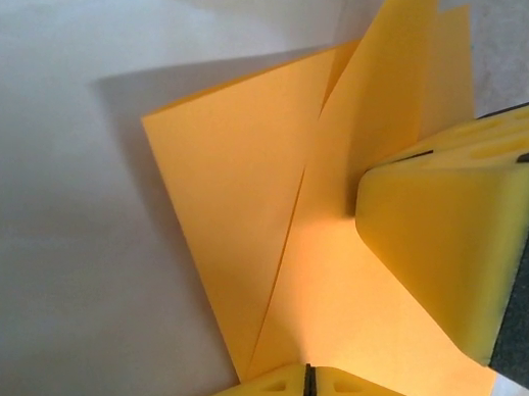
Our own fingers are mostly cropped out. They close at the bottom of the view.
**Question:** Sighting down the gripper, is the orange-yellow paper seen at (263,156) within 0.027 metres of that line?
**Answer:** no

